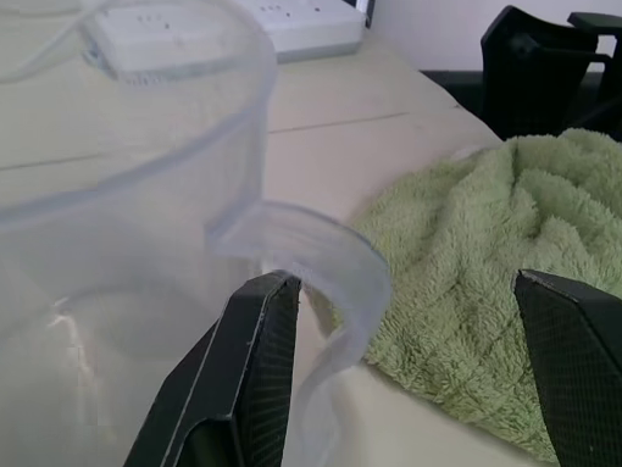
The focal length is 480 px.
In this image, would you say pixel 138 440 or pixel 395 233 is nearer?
pixel 138 440

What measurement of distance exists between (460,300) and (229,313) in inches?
4.04

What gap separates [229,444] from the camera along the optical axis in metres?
0.058

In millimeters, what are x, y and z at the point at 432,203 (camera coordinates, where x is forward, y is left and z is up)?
(205, -52, 13)

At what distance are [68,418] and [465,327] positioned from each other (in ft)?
0.396

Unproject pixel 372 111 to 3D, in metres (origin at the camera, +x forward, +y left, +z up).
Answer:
(0.297, -0.038, 0.075)

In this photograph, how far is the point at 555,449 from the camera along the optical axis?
78 mm

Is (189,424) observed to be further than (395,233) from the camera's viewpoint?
No

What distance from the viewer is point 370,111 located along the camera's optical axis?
29.7cm

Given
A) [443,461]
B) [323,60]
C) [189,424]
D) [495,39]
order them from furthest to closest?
[495,39], [323,60], [443,461], [189,424]

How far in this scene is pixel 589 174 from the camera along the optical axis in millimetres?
181

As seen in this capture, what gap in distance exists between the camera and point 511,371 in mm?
138

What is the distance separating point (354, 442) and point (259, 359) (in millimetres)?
96

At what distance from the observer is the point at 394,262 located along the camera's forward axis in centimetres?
17.5

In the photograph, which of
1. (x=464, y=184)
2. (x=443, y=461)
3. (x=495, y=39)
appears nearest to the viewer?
(x=443, y=461)

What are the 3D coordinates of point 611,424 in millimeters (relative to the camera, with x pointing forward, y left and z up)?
(61, -40, -25)

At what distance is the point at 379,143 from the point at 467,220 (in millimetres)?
105

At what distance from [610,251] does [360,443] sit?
10.2 cm

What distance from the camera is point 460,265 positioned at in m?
0.161

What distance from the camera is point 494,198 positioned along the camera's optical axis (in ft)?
0.621

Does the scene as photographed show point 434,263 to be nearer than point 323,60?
Yes

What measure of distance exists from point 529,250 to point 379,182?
0.316 ft

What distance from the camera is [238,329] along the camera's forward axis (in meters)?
0.069
